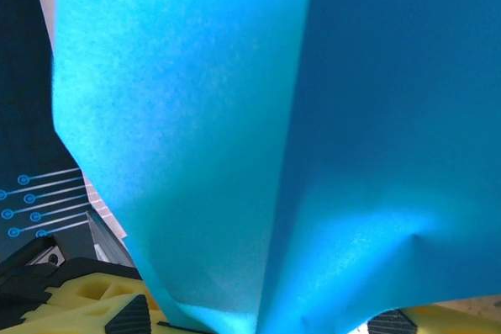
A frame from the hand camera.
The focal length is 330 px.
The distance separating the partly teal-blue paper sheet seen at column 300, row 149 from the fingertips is 4.9 cm.
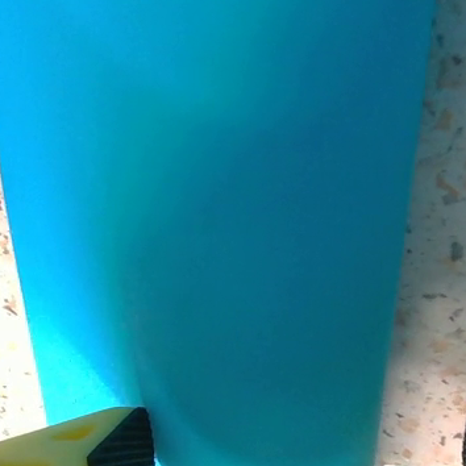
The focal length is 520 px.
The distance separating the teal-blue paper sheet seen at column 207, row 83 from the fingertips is 6.2 cm.
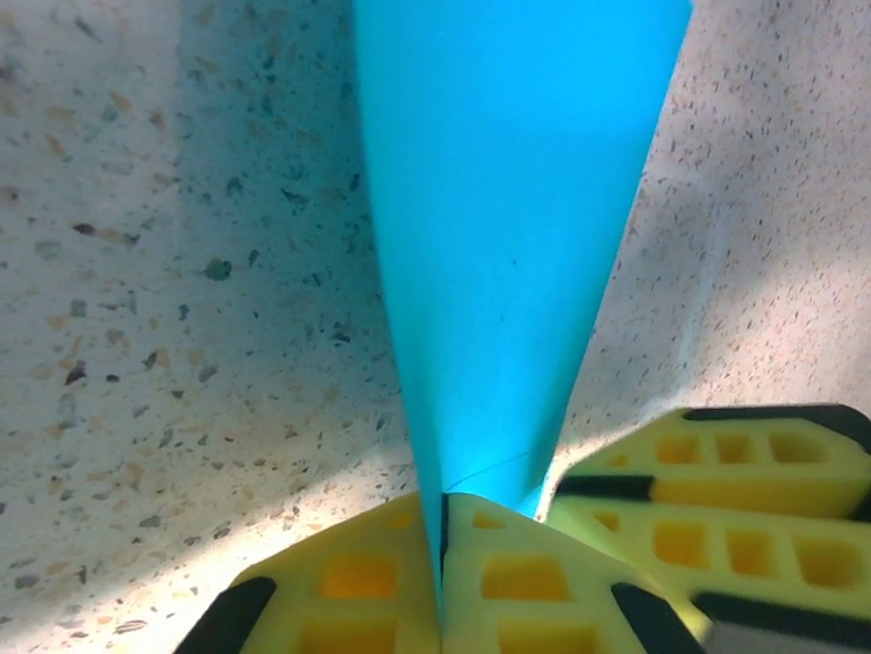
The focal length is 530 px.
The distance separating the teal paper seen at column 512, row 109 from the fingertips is 7.5 cm.
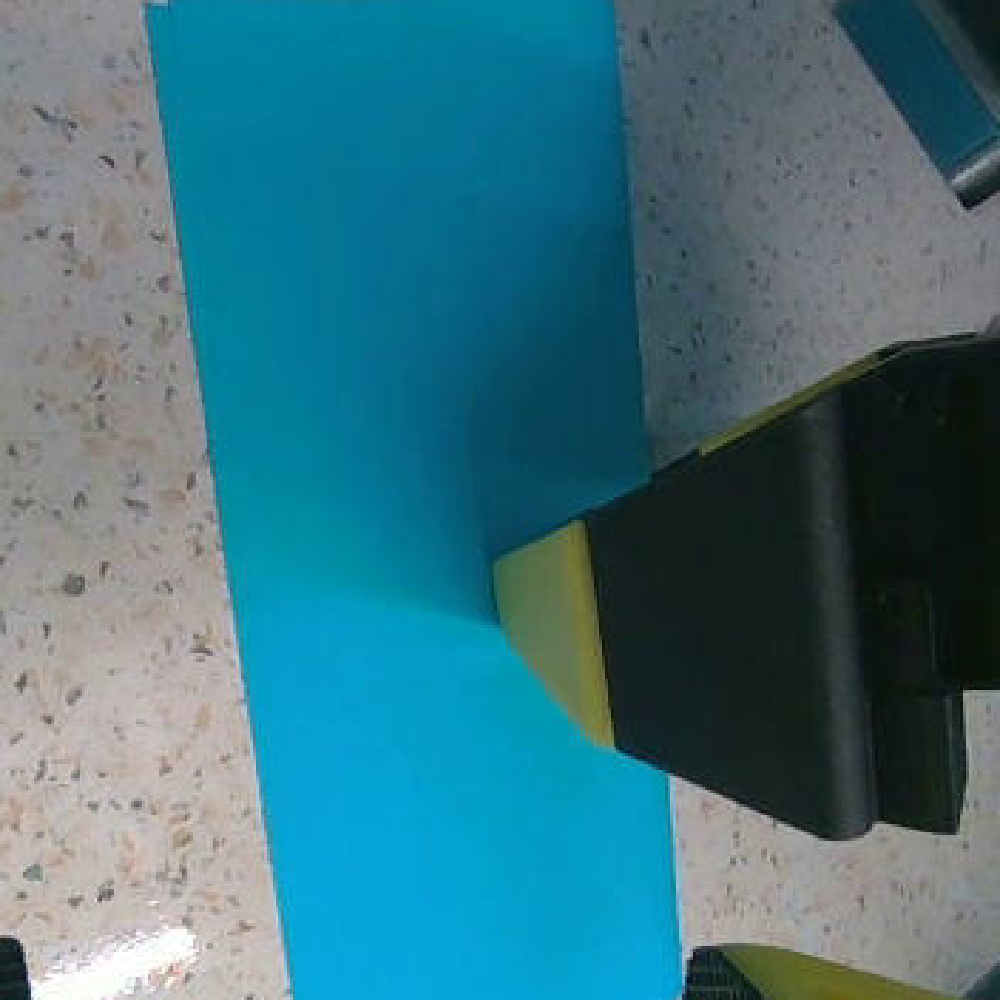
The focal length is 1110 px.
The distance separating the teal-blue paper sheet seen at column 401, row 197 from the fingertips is 14.2 cm.
